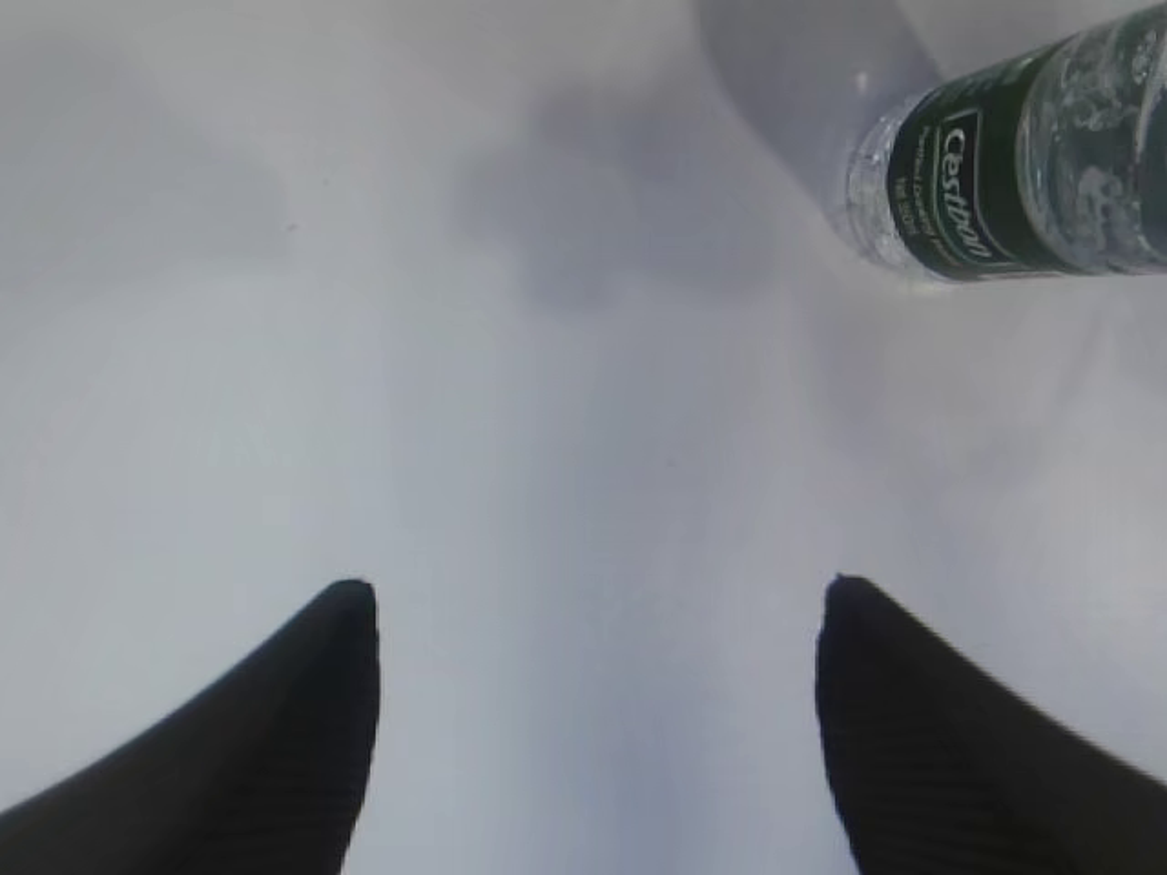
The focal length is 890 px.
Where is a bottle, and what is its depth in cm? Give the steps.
Position in the image: (1027, 168)
Edge pixels: (1004, 63), (1014, 276)
Apparent size = √((1014 - 1004)² + (276 - 63)²) = 213 px
Actual size ≈ 5.4 cm
Distance = focal length × actual size / apparent size = 890 × 5.4 / 213 = 22.6 cm
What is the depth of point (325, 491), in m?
0.259
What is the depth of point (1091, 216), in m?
0.200
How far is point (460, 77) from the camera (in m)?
0.256
